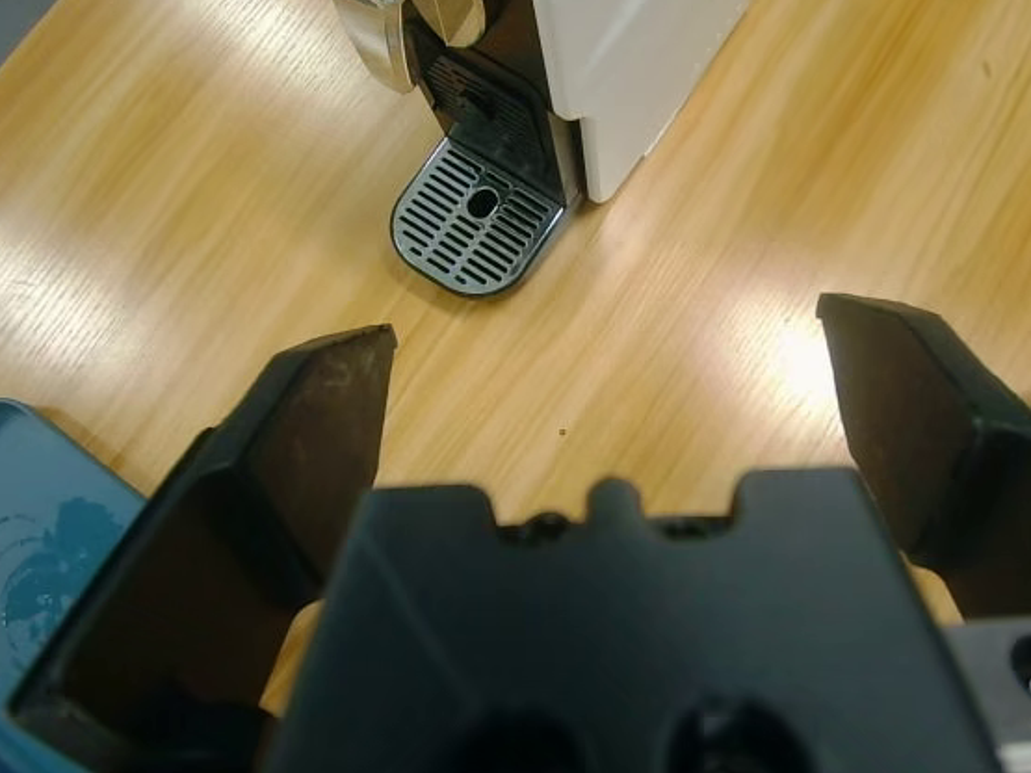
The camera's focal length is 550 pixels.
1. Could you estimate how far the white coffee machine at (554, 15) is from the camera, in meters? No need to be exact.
0.17
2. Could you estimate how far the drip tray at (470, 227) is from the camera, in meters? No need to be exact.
0.31
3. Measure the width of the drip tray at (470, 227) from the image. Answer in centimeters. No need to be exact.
8
